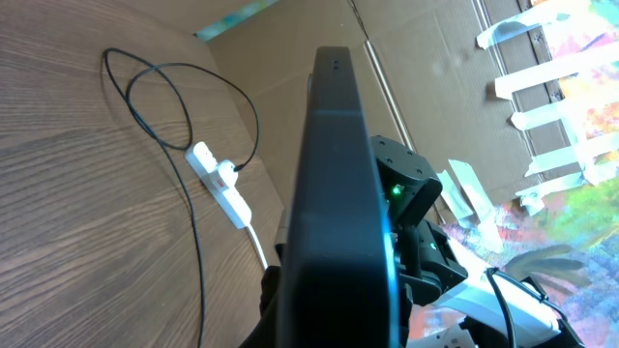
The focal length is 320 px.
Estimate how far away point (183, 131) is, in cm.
64.8
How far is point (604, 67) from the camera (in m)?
0.833
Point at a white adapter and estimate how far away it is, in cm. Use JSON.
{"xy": [218, 175], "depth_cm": 62.4}
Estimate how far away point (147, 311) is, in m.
0.401
